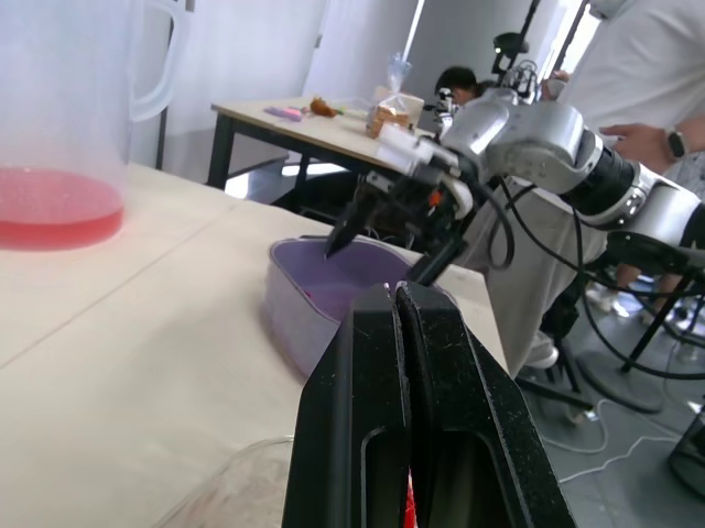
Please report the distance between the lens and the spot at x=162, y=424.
about 28.4cm
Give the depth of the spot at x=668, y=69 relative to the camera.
about 87.6cm
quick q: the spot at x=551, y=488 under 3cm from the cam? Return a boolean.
false
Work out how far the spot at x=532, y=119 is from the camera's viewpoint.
about 34.3cm
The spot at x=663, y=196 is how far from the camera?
about 34.7cm
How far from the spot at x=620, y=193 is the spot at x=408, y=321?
about 35.0cm
